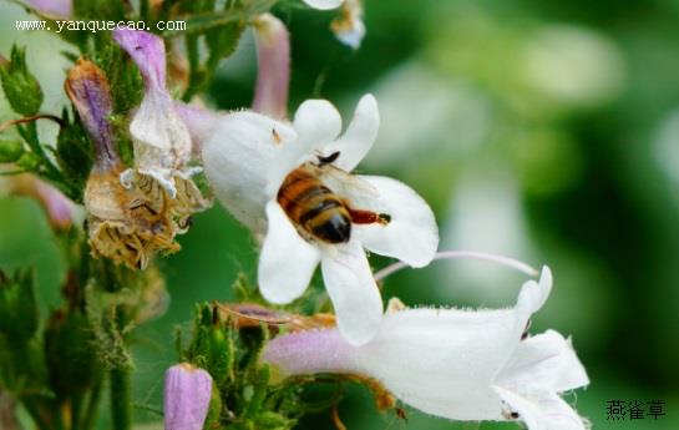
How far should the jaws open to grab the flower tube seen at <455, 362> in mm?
10 mm.
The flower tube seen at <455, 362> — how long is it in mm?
29 mm.
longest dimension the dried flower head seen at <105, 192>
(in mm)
19 mm.
